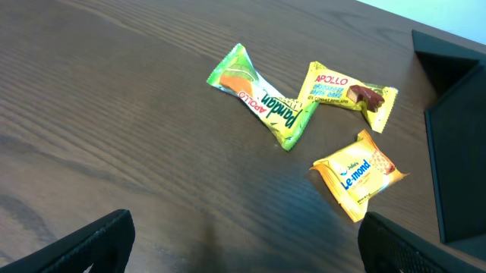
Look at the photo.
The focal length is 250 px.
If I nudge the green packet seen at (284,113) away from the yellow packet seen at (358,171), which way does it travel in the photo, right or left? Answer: left
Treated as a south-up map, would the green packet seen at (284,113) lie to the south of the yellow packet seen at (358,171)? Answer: yes
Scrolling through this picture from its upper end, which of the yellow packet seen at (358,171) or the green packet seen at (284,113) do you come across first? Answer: the green packet
